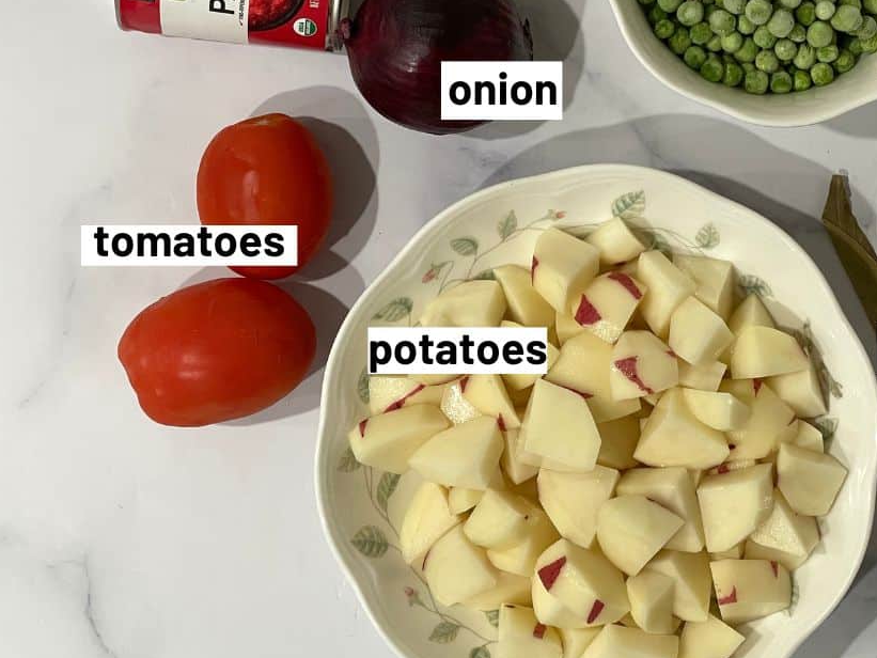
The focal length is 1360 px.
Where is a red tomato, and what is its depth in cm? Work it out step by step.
Location: (217, 351)
Edge pixels: (127, 372), (314, 329)
Size in pixels = √((314 − 127)² + (372 − 329)²) = 192 px
Actual size ≈ 7.3 cm
Depth = focal length × actual size ÷ size in pixels = 1360 × 7.3 ÷ 192 = 51.7 cm
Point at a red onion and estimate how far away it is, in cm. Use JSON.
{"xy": [429, 38], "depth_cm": 49.7}
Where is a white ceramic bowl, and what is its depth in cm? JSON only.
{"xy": [386, 497], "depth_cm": 53.0}
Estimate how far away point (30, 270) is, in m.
0.56
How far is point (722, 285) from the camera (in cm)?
51.5
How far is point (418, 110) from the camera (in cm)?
51.1
